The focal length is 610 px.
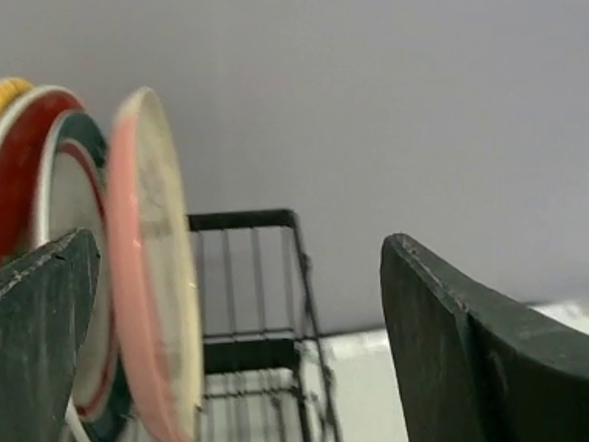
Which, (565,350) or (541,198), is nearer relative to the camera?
(565,350)

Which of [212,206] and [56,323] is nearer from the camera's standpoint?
[56,323]

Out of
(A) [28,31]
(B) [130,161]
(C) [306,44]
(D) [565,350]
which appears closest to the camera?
(D) [565,350]

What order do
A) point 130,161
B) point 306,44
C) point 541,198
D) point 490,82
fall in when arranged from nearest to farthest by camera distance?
point 130,161, point 306,44, point 490,82, point 541,198

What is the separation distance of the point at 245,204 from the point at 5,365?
45.1 centimetres

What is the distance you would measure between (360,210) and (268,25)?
215 millimetres

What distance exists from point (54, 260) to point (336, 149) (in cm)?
41.9

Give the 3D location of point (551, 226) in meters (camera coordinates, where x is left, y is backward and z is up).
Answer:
(-0.267, -0.649, -0.005)

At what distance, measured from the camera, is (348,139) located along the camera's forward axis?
52.0 cm

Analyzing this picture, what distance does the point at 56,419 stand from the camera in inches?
4.87

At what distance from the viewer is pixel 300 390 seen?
59.0 centimetres

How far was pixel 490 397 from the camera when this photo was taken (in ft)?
0.265

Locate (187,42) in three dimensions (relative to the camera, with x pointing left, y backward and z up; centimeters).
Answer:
(7.8, -43.1, 13.0)

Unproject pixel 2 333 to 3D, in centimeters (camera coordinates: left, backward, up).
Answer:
(4.7, -9.6, -1.8)

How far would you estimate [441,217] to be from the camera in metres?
0.608

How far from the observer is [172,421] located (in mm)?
306

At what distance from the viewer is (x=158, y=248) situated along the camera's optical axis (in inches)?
14.37

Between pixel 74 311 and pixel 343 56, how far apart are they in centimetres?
37.2

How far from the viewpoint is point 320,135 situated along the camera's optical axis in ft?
1.676

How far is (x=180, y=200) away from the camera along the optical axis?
422 mm

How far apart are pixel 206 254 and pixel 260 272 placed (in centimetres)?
6.6

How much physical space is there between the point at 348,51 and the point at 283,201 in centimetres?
15.4

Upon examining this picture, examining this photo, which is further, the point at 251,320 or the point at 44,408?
the point at 251,320
